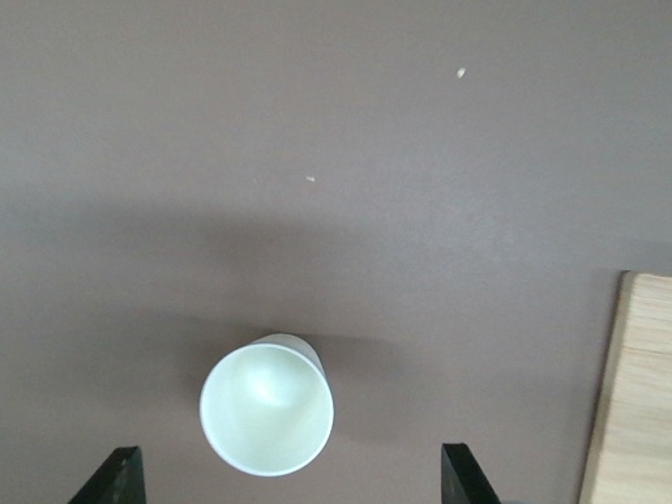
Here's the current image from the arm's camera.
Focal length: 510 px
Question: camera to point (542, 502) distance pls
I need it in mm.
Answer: 361

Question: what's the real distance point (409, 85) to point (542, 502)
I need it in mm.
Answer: 312

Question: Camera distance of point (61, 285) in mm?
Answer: 359

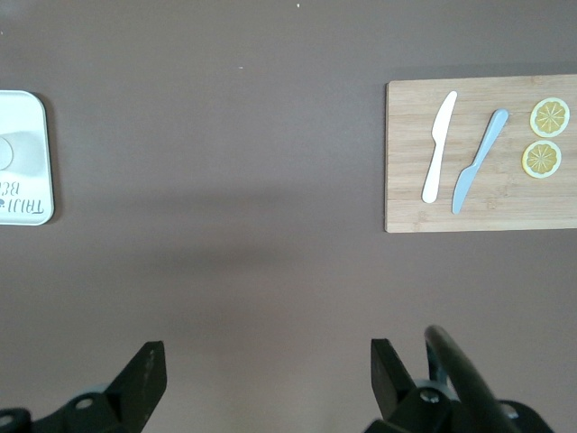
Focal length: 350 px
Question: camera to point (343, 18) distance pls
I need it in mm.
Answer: 528

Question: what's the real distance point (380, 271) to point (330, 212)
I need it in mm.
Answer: 133

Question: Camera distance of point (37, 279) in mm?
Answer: 616

